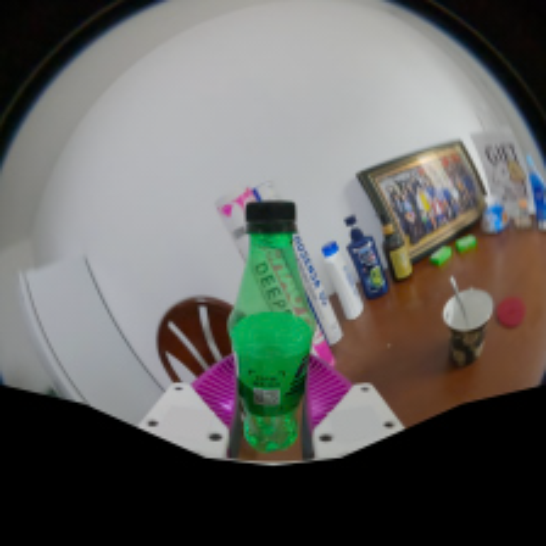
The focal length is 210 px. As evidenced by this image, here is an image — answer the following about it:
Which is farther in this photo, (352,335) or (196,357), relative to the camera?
(196,357)

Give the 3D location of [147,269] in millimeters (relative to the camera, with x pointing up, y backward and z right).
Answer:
(13, -826, -556)

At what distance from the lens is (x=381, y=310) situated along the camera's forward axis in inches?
19.54

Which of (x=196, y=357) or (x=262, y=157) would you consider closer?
(x=262, y=157)

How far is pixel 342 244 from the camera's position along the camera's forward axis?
711 mm

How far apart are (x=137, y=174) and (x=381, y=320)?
105.3 centimetres

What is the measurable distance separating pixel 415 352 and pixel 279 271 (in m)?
0.366

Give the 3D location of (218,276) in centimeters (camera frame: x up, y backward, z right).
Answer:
(-1.7, -79.6, -21.1)

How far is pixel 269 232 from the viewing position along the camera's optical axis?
9.7 cm

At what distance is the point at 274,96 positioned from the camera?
1.939ft

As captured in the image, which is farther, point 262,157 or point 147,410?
point 147,410

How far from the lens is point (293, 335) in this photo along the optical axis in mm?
100

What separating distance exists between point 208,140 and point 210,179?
163mm

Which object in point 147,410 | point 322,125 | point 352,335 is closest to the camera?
point 352,335

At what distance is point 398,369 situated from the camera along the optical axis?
30.0 cm

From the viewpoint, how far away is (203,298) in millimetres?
675

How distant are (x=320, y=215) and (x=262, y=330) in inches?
25.84

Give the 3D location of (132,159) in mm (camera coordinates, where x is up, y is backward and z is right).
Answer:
(515, -706, -643)

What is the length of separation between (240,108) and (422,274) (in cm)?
85.2

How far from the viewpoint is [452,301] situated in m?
0.247

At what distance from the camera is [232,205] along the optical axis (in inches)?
13.00

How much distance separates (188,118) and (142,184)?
13.43 inches

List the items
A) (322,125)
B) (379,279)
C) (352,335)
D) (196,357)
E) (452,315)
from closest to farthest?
(452,315), (352,335), (379,279), (322,125), (196,357)
